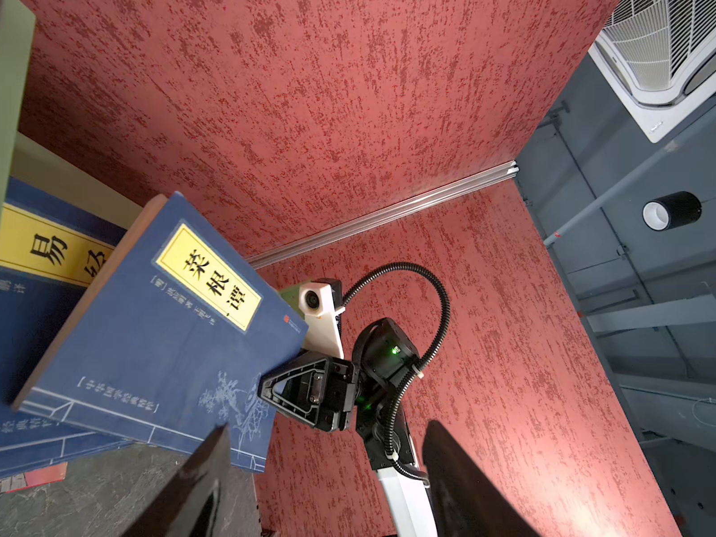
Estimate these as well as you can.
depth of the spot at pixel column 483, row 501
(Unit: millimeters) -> 68 millimeters
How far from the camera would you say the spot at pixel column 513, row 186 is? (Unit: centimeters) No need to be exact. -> 93 centimeters
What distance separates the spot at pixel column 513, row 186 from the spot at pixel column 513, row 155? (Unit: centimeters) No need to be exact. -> 10 centimeters
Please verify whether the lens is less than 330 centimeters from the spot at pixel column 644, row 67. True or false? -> true
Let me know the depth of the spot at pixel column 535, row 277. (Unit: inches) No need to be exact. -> 34 inches
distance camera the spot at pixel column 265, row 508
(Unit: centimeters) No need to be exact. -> 84 centimeters
